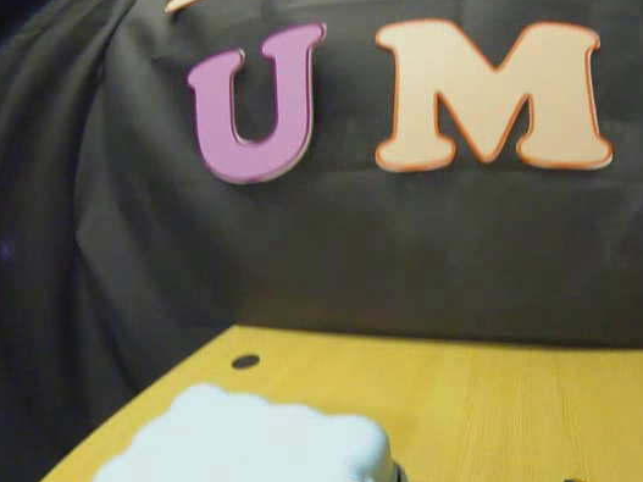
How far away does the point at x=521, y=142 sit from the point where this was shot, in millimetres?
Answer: About 507 mm
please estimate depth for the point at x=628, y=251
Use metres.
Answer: About 0.469 m
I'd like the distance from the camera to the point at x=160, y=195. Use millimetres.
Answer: About 813 mm
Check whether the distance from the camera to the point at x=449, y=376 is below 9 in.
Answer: Nope
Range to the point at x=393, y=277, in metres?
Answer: About 0.648 m
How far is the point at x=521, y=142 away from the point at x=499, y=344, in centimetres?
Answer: About 37.9 cm
